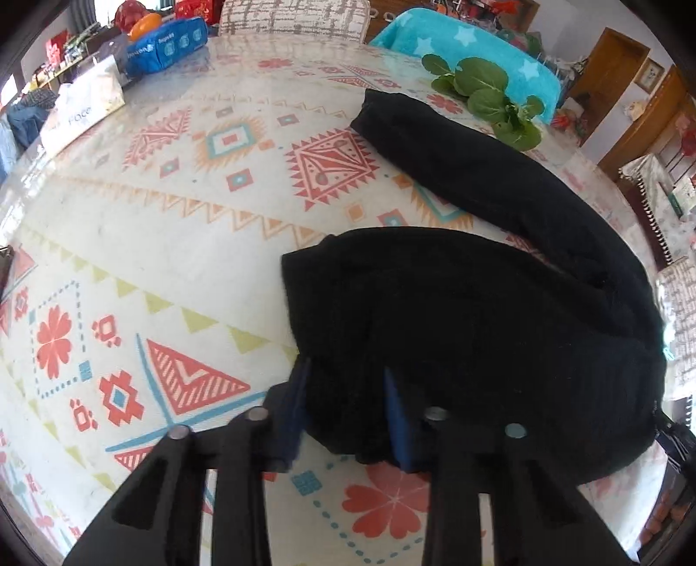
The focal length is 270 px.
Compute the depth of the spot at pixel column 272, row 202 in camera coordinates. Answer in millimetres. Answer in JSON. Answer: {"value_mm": 165}
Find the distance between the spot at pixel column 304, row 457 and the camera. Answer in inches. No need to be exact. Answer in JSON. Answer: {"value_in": 4}
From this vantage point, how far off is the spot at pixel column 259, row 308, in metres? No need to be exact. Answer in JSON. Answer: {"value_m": 0.14}
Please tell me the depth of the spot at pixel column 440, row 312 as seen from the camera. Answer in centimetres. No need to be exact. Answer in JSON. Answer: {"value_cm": 14}
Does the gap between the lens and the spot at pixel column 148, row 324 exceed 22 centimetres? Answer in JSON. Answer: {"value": false}
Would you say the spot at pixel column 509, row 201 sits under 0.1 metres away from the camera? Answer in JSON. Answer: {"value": false}
